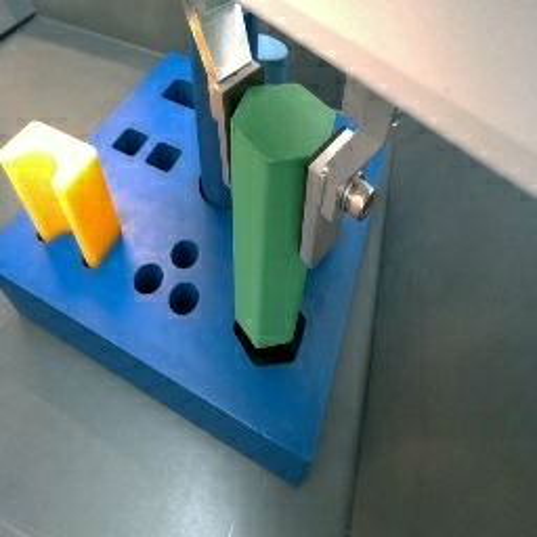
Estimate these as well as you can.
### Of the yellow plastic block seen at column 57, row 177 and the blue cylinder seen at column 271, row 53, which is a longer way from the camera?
The blue cylinder

